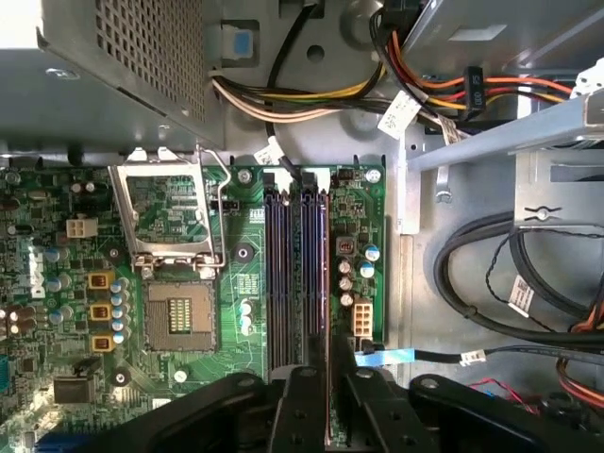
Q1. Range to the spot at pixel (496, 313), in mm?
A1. 229 millimetres.

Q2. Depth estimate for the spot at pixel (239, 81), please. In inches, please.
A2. 8.5 inches.

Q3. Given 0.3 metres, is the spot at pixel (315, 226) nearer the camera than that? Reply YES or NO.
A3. YES.

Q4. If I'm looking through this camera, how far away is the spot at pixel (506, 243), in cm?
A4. 22.7 centimetres.

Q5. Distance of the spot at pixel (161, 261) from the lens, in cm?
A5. 20.9 centimetres.

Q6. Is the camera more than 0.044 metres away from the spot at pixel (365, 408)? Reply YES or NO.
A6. YES.

